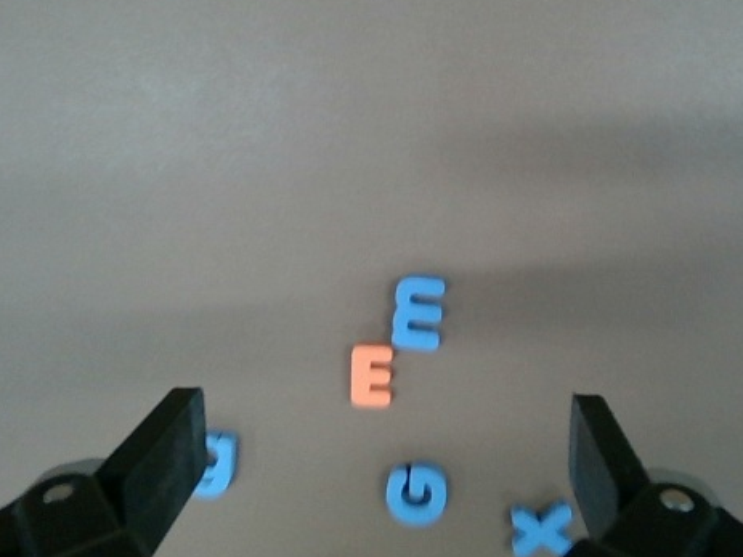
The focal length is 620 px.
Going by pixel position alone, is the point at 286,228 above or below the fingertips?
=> The point at 286,228 appears above the fingertips in the frame.
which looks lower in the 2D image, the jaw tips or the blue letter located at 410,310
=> The jaw tips are lower in the 2D image.
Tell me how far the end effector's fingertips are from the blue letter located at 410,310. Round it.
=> Close to 15 centimeters.
